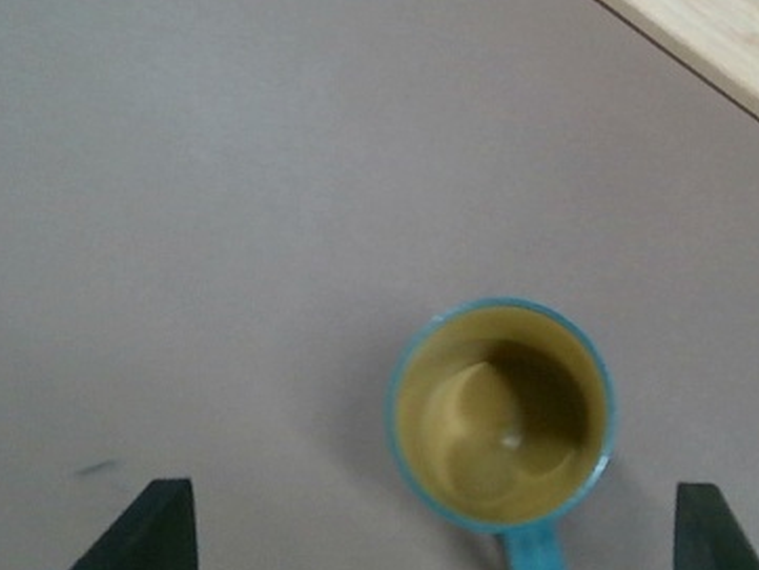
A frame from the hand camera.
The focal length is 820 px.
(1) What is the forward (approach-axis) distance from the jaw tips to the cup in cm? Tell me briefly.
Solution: Looking down the gripper's axis, the fingertips are behind the cup by 21.8 centimetres.
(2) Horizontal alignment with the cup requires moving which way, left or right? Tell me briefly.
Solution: With respect to the fingers, the cup is located on the right.
